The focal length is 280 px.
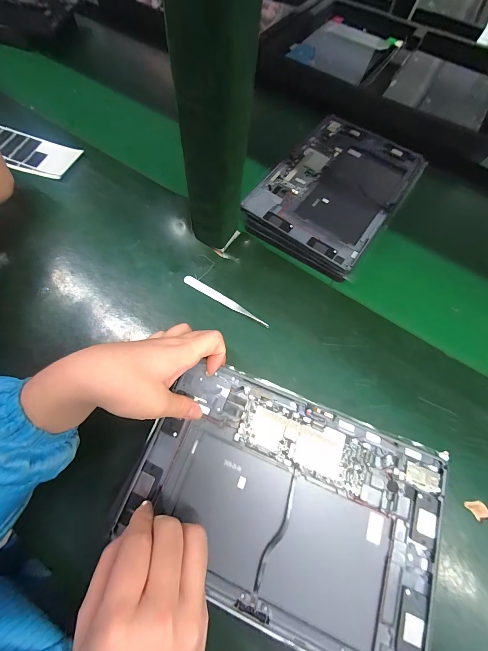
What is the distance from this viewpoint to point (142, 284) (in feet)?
1.081

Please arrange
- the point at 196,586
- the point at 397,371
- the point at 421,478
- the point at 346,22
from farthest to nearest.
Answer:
1. the point at 346,22
2. the point at 397,371
3. the point at 421,478
4. the point at 196,586

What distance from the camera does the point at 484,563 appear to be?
27.0 centimetres

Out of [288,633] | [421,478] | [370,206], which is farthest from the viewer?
[370,206]

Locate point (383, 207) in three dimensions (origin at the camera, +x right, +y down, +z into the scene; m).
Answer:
(0.182, -0.158, 0.365)

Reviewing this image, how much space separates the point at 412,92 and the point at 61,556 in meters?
0.776

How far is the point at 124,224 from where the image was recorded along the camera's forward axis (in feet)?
1.153

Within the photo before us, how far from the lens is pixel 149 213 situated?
35.2 centimetres

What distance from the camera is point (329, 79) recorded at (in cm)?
49.8

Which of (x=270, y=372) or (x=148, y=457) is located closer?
(x=148, y=457)

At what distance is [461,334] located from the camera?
1.160 feet

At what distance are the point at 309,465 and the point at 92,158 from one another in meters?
0.493

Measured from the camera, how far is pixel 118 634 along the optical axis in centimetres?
15.6

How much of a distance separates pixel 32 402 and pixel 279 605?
0.245m

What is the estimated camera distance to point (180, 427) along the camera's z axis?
0.265 m

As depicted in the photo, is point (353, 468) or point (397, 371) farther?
point (397, 371)

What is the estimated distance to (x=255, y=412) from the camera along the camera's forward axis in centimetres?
27.4

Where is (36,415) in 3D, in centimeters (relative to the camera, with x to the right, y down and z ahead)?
(-15.0, 6.3, 19.7)

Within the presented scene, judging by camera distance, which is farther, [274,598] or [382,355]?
[382,355]

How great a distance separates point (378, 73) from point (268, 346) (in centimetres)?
57.9

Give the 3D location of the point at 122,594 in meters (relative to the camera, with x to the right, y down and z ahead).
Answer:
(-0.070, 0.150, 0.167)

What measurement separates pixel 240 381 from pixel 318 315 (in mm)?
119

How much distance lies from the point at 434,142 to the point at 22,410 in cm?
61.7
